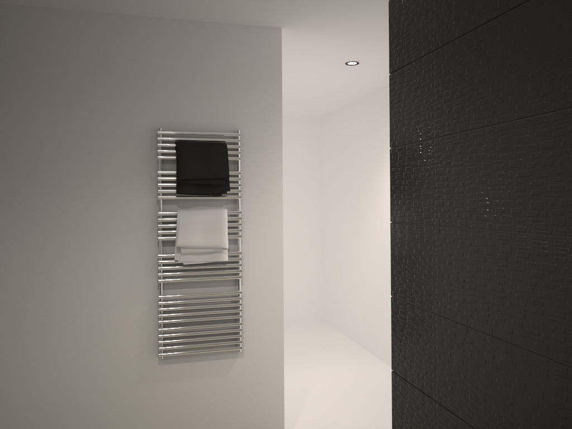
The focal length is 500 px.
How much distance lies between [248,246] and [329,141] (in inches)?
127

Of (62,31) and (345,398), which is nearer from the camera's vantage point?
(62,31)

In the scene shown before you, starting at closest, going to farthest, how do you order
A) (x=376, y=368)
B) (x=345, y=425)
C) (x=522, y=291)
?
(x=522, y=291) → (x=345, y=425) → (x=376, y=368)

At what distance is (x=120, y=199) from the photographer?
273 cm

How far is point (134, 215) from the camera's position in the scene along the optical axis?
2.75m

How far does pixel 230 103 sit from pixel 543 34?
199 centimetres

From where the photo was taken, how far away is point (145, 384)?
2759 mm

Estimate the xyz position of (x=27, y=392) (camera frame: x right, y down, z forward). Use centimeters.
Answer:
(-136, 102, 260)

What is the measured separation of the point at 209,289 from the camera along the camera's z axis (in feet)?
9.37

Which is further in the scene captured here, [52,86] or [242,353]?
[242,353]

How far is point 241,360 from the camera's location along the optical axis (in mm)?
2901

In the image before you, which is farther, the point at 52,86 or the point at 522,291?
the point at 52,86

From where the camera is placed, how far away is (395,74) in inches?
72.1

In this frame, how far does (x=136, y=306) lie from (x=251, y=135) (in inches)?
46.1

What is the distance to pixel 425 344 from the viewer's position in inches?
64.5

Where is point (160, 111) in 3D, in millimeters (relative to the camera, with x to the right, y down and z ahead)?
(-709, -486, 2788)

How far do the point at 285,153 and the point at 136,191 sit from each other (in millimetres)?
3478

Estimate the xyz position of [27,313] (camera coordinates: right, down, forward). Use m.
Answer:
(-1.36, 0.60, 2.60)

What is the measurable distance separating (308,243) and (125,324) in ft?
11.9

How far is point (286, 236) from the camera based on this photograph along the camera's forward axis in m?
6.09

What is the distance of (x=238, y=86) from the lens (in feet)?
9.54

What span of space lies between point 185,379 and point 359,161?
2.97 meters

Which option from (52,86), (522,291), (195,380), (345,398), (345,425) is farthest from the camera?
(345,398)
